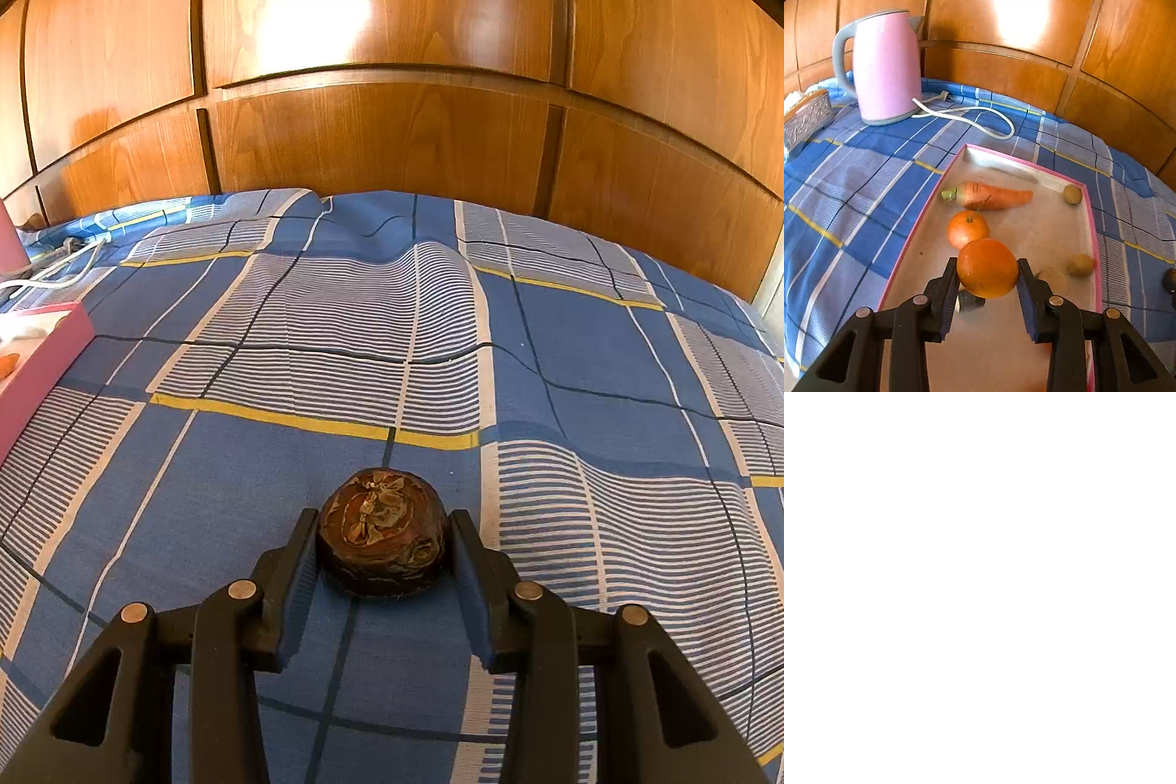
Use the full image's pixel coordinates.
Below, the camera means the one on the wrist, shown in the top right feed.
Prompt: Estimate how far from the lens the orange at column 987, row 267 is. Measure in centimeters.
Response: Approximately 9.7 cm.

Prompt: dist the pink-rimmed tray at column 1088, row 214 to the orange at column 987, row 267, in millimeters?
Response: It comes to 182 mm.

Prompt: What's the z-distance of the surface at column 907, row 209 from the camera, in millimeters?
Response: Around 214 mm.

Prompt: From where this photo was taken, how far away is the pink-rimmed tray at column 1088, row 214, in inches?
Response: The depth is 8.6 in.

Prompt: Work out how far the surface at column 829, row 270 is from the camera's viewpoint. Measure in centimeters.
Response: Maybe 14.3 cm.

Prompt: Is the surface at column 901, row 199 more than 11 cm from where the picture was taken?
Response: yes

